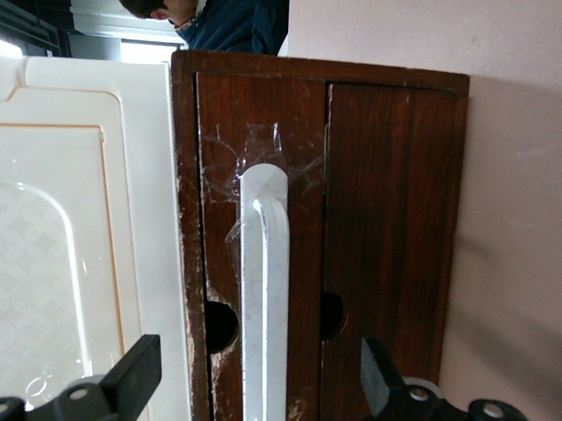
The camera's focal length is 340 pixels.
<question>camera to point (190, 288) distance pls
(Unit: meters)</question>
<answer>0.221 meters</answer>
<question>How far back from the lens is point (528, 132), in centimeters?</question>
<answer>20.9 centimeters</answer>
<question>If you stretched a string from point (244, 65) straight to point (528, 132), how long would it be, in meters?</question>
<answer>0.178 meters</answer>
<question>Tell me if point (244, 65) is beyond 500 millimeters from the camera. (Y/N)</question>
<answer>N</answer>
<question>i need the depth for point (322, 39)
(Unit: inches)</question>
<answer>19.3 inches</answer>
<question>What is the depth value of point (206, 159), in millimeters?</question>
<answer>206 millimeters</answer>
